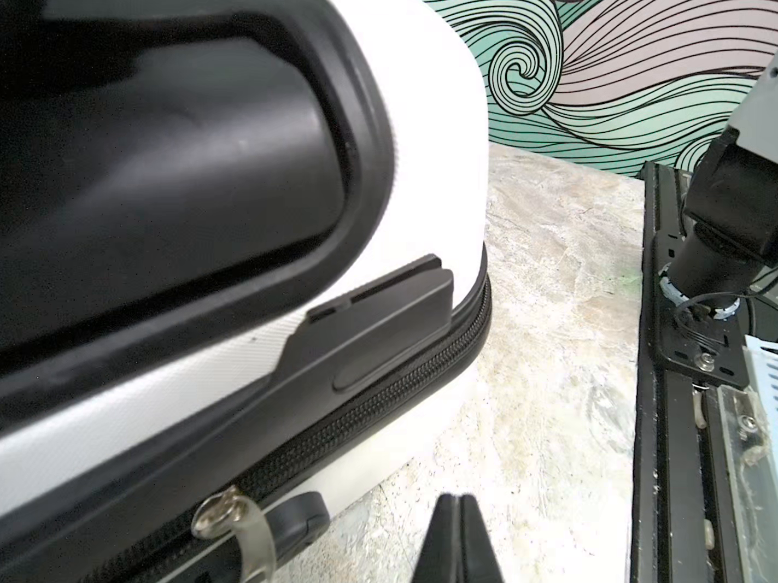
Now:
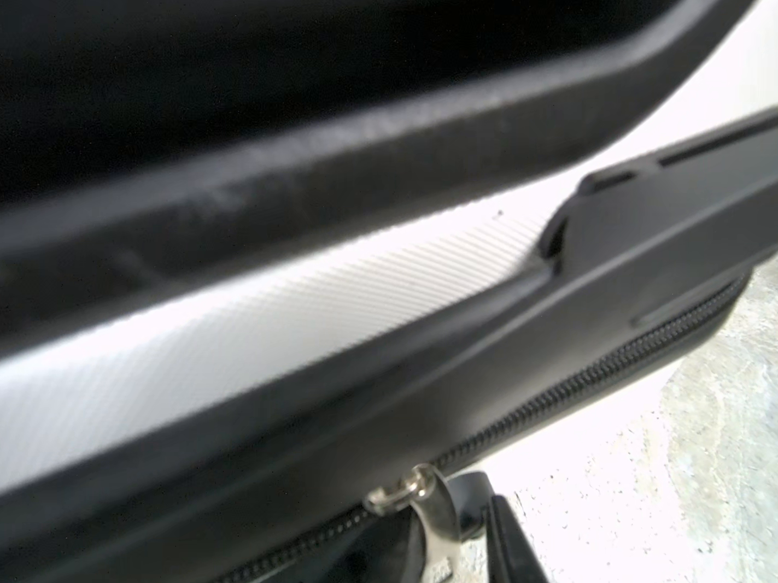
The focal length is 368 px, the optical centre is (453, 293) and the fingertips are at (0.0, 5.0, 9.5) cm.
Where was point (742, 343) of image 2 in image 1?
[547, 337]
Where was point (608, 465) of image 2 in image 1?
[450, 446]
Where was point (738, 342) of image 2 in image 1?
[544, 336]
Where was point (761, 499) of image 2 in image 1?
[553, 447]
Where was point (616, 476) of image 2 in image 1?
[456, 453]
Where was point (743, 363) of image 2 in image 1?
[546, 351]
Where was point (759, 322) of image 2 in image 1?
[558, 319]
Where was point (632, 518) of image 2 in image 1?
[467, 481]
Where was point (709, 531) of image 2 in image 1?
[519, 477]
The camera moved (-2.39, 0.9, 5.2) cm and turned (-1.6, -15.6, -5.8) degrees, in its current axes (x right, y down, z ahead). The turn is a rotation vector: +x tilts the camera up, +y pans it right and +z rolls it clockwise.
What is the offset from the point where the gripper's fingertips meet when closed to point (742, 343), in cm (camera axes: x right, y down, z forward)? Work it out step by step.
Same point in image 1: (547, 337)
Lens distortion: small
Corrected for the turn = (547, 337) rotated by (1.6, 15.6, 5.8) degrees = (659, 347)
Parallax in x = 659 − 742 = -83 px
Pixels from centre = 659 − 453 = 206 px
Depth = (focal length × move right − pixels from centre × move ahead) / parallax = (368 × (-2.39) − 206 × 5.2) / (-83) = (-879.52 − 1071.2) / (-83) = -1950.72 / (-83) = 23.5 cm
Right of the camera ≈ 18.5 cm
Down from the camera ≈ 3.0 cm
Offset = (right, down, depth) − fingertips = (18.5, 3.0, 23.5) − (0.0, 5.0, 9.5) = (18.5, -2.0, 14.0) cm
Between the fingers? no
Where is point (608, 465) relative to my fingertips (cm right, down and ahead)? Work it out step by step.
Same point in image 1: (450, 446)
Lens distortion: small
Corrected for the turn = (450, 446) rotated by (1.6, 15.6, 5.8) degrees = (536, 442)
Parallax in x = 536 − 608 = -72 px
Pixels from centre = 536 − 453 = 83 px
Depth = (focal length × move right − pixels from centre × move ahead) / parallax = (368 × (-2.39) − 83 × 5.2) / (-72) = (-879.52 − 431.6) / (-72) = -1311.12 / (-72) = 18.2 cm
Right of the camera ≈ 7.6 cm
Down from the camera ≈ 8.0 cm
Offset = (right, down, depth) − fingertips = (7.6, 8.0, 18.2) − (0.0, 5.0, 9.5) = (7.6, 3.0, 8.7) cm
Between the fingers? no
